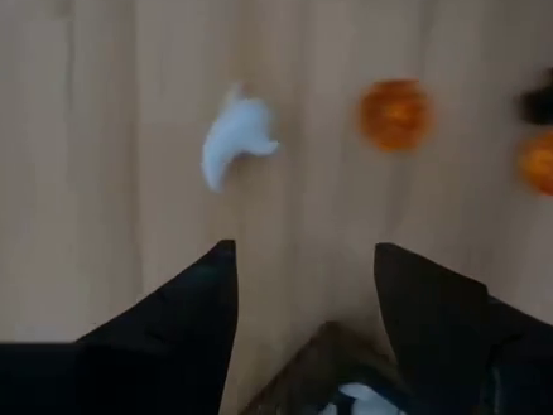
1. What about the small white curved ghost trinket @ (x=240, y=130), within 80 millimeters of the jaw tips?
Yep
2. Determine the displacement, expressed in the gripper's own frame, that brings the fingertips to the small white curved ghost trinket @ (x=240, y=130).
24 millimeters left; 27 millimeters up; 41 millimeters forward
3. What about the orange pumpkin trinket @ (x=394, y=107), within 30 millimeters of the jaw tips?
Nope
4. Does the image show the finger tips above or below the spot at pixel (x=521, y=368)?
Above
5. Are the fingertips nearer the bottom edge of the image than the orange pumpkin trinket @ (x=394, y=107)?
Yep
